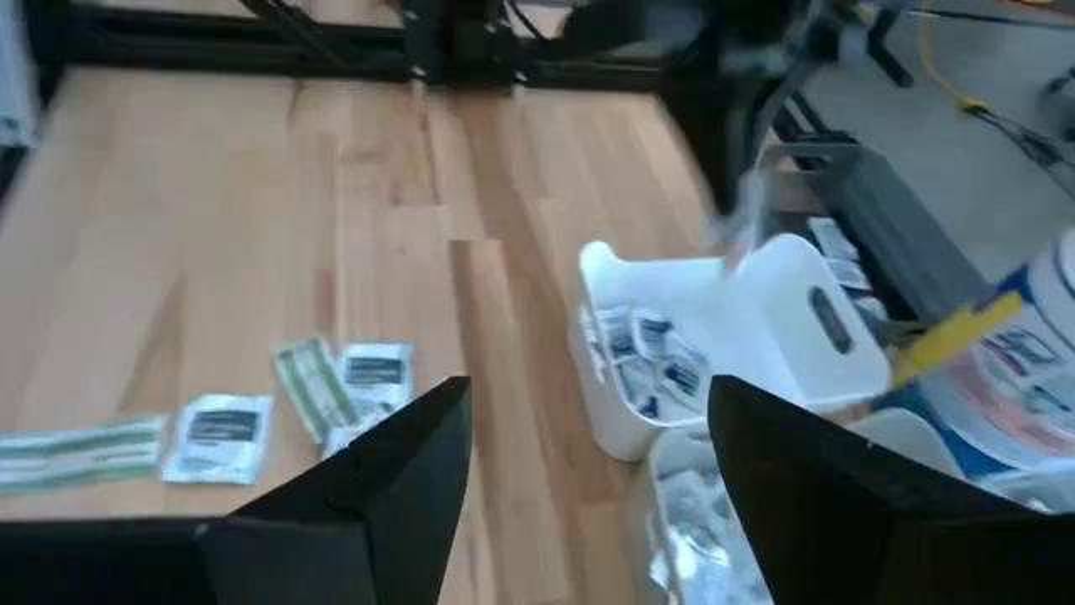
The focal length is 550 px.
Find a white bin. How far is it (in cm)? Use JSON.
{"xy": [744, 316], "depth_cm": 46.3}
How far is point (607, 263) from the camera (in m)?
0.392
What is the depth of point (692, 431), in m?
0.312
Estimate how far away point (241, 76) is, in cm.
52.5
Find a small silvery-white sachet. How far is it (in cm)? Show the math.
Position in the image: (225, 420)
Edges: (178, 437), (268, 439)
Size in pixels = √((268 − 178)² + (439 − 437)²) = 90 px
Physical size ≈ 5.1 cm
Depth = focal length × physical size ÷ size in pixels = 550 × 5.1 ÷ 90 = 31.2 cm
